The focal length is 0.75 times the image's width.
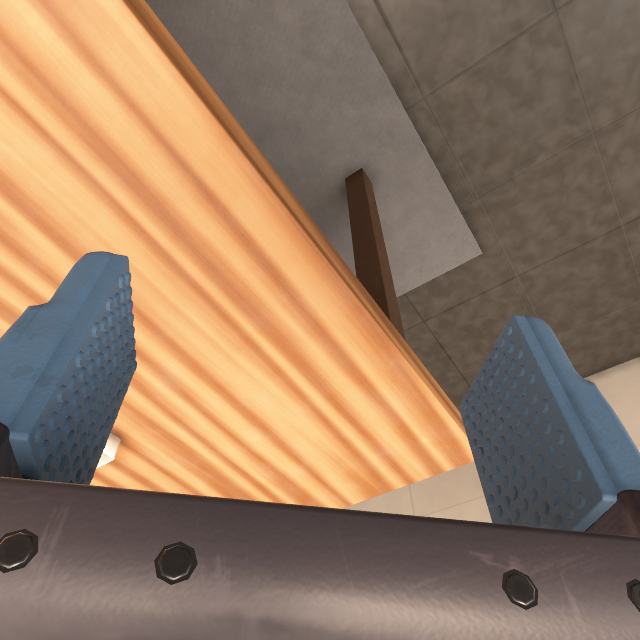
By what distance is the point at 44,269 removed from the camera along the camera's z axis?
0.43 metres

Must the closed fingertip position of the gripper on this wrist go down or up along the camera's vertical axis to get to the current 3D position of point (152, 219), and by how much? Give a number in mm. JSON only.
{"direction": "up", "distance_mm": 88}

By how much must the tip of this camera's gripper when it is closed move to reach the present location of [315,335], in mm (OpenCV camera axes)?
(-3, 10, 350)

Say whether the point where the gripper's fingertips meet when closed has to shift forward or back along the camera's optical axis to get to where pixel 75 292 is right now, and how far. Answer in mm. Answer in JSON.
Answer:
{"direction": "back", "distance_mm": 32}

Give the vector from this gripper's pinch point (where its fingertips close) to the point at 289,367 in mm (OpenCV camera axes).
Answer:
(-31, 44, 378)

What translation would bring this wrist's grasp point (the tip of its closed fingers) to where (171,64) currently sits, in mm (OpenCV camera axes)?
(-98, -177, 196)

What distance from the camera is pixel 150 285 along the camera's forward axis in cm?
44.1

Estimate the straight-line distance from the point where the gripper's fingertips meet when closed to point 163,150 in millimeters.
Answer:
291

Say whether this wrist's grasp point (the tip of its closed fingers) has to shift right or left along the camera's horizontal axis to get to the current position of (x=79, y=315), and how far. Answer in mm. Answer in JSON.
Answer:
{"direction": "left", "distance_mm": 46}

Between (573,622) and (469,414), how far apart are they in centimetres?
8.0

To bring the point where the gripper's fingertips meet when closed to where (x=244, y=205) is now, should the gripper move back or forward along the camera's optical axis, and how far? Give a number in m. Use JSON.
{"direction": "forward", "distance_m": 0.261}

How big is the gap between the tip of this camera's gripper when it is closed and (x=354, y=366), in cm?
38.2

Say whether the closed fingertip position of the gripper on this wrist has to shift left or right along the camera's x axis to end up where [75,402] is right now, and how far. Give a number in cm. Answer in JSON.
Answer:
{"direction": "left", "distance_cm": 4.4}

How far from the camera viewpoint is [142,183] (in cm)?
37.9

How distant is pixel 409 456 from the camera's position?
2.003 feet

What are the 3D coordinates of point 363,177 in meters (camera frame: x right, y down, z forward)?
(0.103, -0.336, 1.149)

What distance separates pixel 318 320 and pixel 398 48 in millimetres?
843

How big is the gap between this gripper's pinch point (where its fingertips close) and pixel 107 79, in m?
0.30

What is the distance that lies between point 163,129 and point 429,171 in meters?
0.96

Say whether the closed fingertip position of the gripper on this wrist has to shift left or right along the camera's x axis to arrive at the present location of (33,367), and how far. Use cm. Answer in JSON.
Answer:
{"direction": "left", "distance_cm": 4.7}
